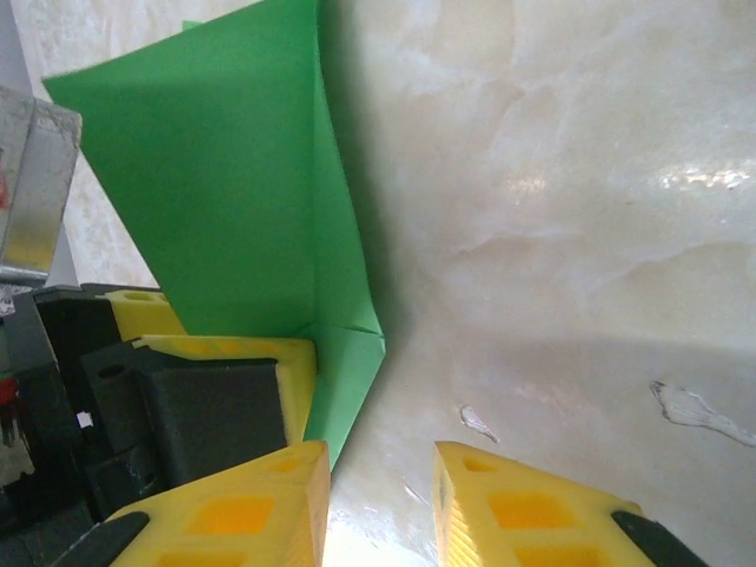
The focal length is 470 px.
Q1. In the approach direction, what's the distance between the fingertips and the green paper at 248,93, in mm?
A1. 80 mm.

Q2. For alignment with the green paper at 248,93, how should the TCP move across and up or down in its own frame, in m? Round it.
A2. 0.04 m left; 0.06 m up.

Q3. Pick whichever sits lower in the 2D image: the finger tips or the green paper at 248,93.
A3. The finger tips.

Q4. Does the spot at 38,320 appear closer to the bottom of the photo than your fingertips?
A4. No.

